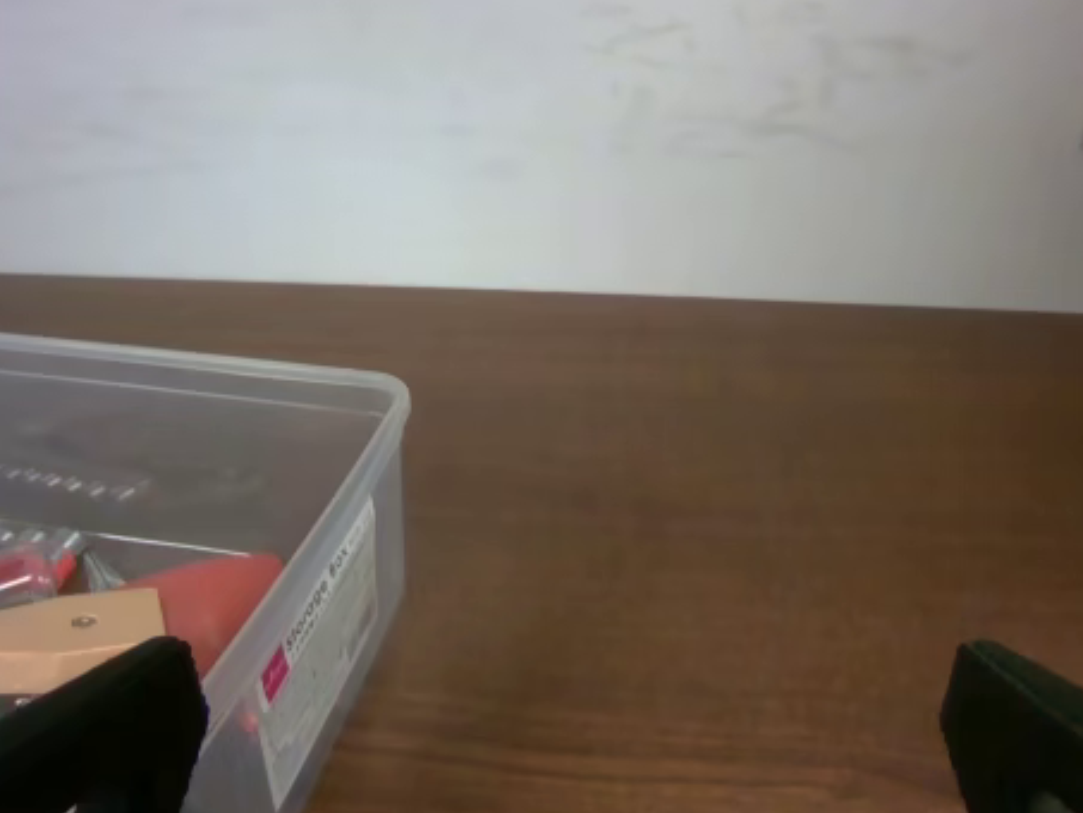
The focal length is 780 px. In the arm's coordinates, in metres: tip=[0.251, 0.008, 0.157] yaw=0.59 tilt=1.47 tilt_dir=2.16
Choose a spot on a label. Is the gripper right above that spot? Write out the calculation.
Label: pixel (311, 637)
Spot straight below the gripper: below the picture
Gap right in the picture ≈ -0.074 m
Gap up in the picture ≈ 0.093 m
Picture right, in the arm's axes = (cos(yaw), sin(yaw)) = (cos(0.59), sin(0.59)) = (0.831, 0.556)
Picture up, in the arm's axes = (-sin(yaw), cos(yaw)) = (-0.556, 0.831)
Move = gap right * picture right + gap up * picture up = -0.074 * (0.831, 0.556) + 0.093 * (-0.556, 0.831) = (-0.113, 0.036) m
New position = tip + move = (0.251, 0.008) + (-0.113, 0.036) = (0.138, 0.044) m
Distance to move = sqrt((-0.113)^2 + 0.036^2) = 0.119 m
Lined up (within 0.02 m)? 0.119 >= 0.02, so no
